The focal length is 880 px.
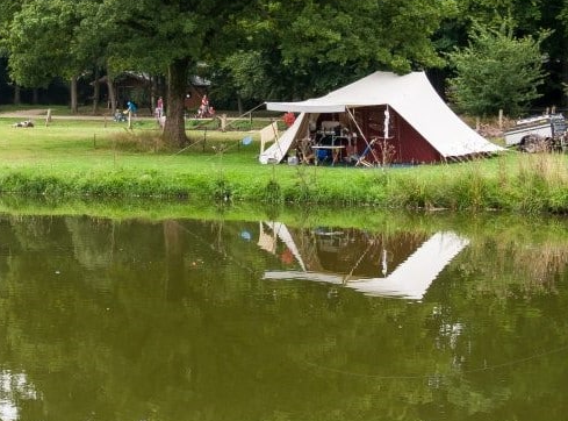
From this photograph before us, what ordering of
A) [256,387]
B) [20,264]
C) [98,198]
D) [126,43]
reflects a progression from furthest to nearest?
[126,43] → [98,198] → [20,264] → [256,387]

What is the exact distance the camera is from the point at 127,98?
5342cm

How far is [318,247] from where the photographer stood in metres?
12.9

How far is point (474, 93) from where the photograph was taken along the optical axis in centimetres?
2979

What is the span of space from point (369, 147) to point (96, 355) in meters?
14.2

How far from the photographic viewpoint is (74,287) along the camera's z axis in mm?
10018

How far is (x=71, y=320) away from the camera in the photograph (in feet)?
28.0

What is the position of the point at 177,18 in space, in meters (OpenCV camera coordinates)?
(-2.56, -4.61, 21.20)

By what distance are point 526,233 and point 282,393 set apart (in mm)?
8358

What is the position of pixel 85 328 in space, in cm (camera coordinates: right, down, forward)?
(-185, 110, 822)

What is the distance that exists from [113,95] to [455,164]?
98.3 ft

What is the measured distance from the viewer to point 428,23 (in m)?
23.8

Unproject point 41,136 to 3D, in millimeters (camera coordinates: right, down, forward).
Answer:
(-7848, -2384, 28733)

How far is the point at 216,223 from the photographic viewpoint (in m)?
15.0

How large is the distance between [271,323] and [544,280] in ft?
12.6

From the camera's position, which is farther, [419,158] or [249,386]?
[419,158]

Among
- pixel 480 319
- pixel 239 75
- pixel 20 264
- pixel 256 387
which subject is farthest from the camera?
pixel 239 75

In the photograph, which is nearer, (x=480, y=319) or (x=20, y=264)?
(x=480, y=319)

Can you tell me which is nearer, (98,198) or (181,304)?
(181,304)

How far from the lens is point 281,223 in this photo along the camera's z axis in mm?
15029

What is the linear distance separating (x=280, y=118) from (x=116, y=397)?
37.0m

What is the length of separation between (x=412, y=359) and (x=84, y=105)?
165ft

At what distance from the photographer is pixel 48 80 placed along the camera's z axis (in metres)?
25.5
